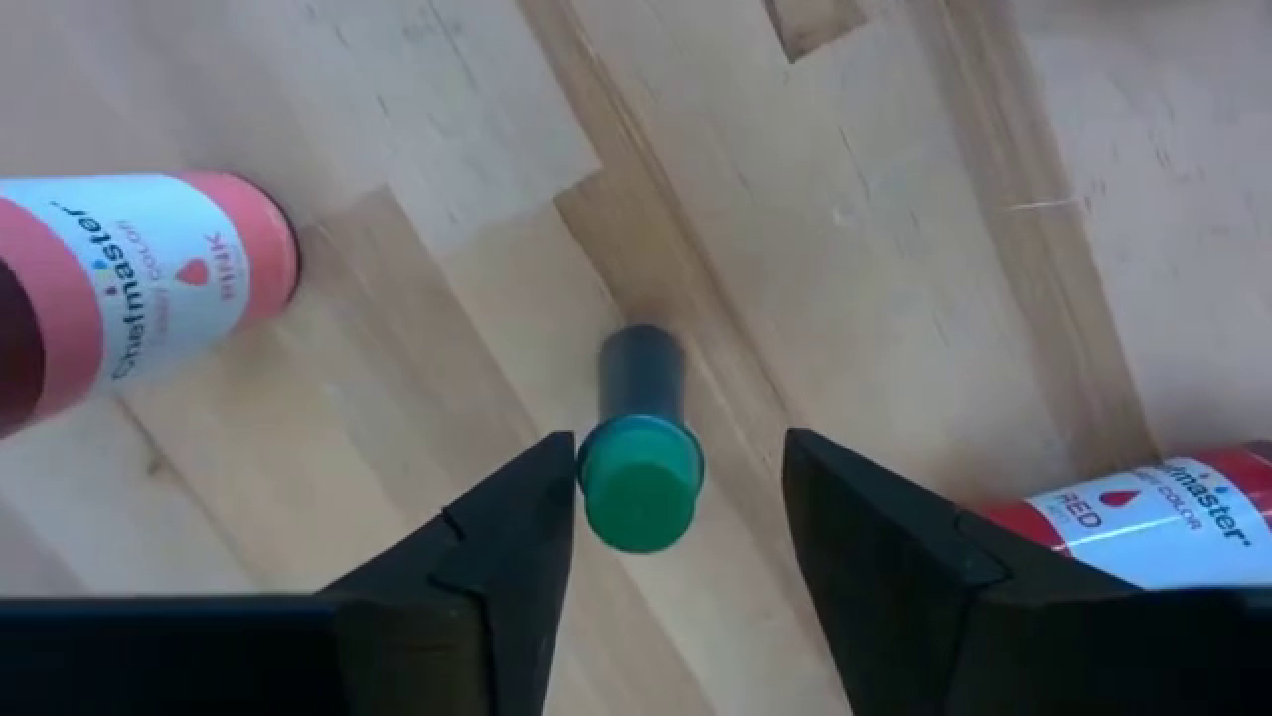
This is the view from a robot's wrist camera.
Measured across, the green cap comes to 2 centimetres.
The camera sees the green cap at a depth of 9 centimetres.
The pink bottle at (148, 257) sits 10 centimetres from the camera.
